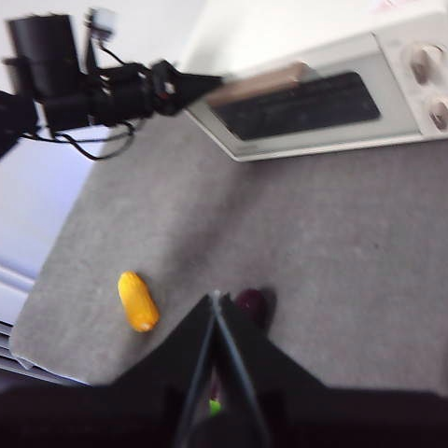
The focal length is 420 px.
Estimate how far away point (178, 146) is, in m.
0.889
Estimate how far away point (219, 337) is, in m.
0.111
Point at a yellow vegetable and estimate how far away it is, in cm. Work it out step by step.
Pixel: (140, 308)
Endpoints: (124, 307), (150, 295)
Span in the image = sqrt((150 - 124)^2 + (307 - 295)^2) = 29 px
Actual span: about 4.4 cm
Distance from the camera = focal length * actual span / span in the image = 420 * 4.4 / 29 = 63.7 cm
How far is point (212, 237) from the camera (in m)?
0.692
